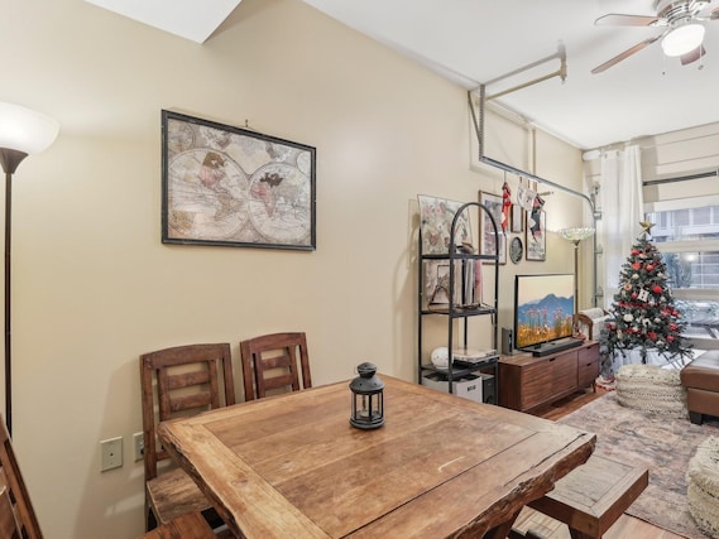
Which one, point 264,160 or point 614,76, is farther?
point 614,76

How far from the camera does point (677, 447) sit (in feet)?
9.40

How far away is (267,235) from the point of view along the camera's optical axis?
7.25 feet

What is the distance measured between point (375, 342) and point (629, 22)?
243cm

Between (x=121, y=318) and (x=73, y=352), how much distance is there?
21 cm

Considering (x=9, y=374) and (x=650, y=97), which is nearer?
(x=9, y=374)

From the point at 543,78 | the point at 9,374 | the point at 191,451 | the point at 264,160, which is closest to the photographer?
the point at 191,451

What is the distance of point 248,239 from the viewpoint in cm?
214

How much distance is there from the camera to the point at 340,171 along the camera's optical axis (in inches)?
101

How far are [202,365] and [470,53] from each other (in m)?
2.79

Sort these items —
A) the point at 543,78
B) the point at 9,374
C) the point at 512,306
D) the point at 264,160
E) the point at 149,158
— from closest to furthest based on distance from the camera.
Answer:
the point at 9,374
the point at 149,158
the point at 264,160
the point at 543,78
the point at 512,306

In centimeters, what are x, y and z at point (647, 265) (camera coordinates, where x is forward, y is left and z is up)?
(437, -320, 4)

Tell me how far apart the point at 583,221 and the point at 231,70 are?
4851 millimetres

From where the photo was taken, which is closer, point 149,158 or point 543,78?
point 149,158

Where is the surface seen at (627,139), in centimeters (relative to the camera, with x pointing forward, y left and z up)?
(490, -333, 162)

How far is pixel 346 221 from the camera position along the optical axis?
2609mm

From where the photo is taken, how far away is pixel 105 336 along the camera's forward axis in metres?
1.75

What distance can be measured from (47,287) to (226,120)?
1.12 meters

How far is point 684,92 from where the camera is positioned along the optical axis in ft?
11.8

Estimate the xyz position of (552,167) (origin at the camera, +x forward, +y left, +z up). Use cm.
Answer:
(474, -232, 122)

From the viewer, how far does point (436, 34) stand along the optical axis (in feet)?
8.88

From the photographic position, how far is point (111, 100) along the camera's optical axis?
1.77m

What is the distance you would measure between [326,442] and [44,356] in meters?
1.23
